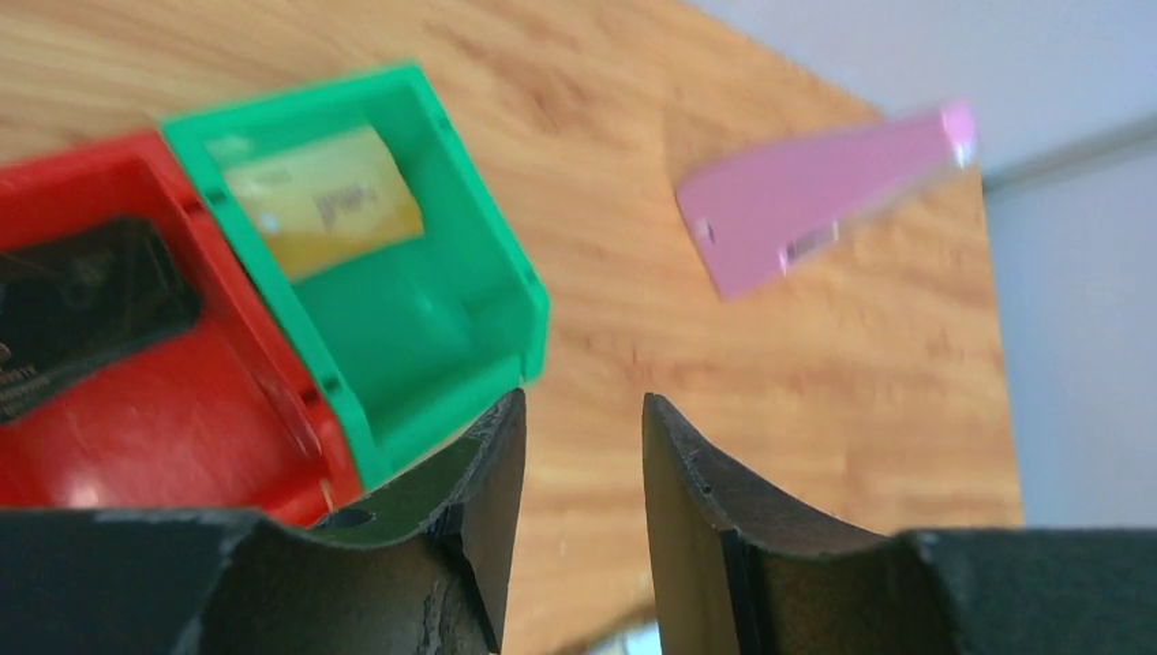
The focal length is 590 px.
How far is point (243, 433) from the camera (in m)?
0.294
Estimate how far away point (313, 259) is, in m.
0.295
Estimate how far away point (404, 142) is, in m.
0.322
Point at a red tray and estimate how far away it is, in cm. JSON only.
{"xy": [198, 426], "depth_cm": 28.4}
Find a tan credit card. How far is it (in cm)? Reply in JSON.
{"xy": [324, 194], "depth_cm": 30.4}
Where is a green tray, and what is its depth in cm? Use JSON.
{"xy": [415, 326], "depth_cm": 35.2}
